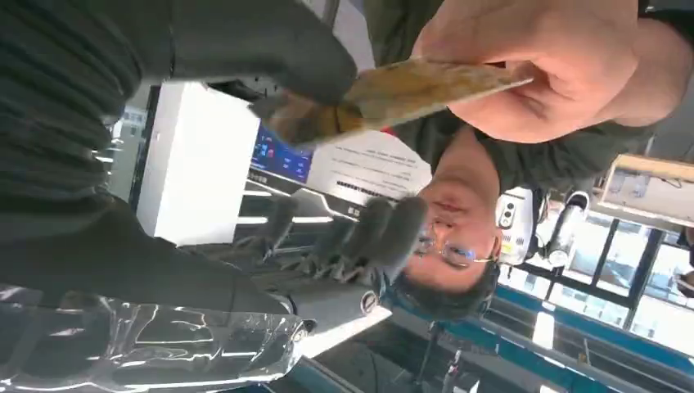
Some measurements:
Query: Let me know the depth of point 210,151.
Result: It's 139.2 in away.
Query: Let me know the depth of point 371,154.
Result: It's 308.1 in away.
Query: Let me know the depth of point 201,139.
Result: It's 135.0 in away.
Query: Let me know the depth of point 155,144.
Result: It's 131.7 in away.
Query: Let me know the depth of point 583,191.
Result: It's 65.9 in away.
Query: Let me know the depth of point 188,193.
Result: It's 135.5 in away.
